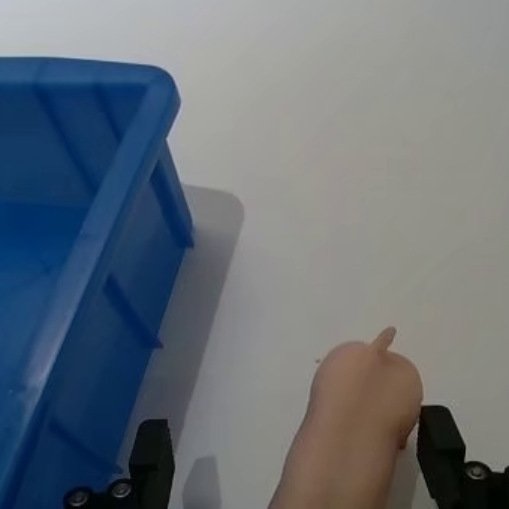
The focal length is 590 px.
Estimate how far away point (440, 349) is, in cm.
20.9
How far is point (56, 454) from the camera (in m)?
0.156
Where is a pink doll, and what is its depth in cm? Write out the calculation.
Location: (349, 430)
Edges: (298, 431), (397, 463)
Apparent span = sqrt((397 - 298)^2 + (463 - 431)^2) = 104 px
Physical span ≈ 2.6 cm
Depth = focal length * physical span / apparent span = 590 * 2.6 / 104 = 14.8 cm
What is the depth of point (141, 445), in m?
0.159
